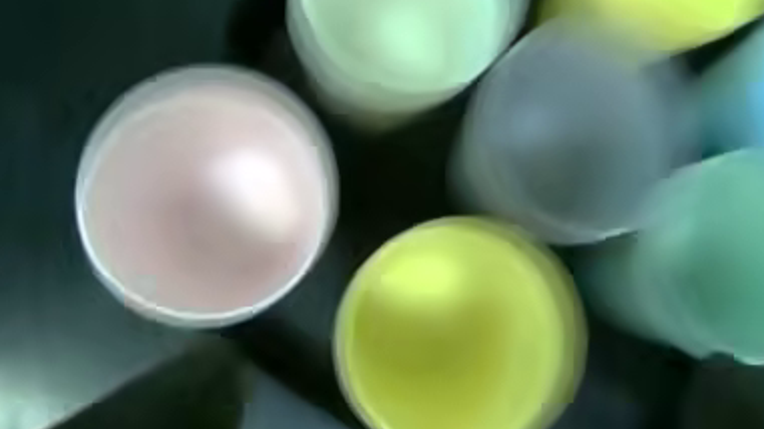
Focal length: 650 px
> If the grey cup @ (562, 127) stays put and the pinkish cup @ (205, 197) is nudged sideways toward it, is the pinkish cup @ (205, 197) nudged left or right? Format: JSON
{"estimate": "right"}
> If the pinkish cup @ (205, 197) slid into the grey cup @ (562, 127), which way would the grey cup @ (562, 127) get knocked from the camera's view, left or right? Format: JSON
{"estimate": "right"}
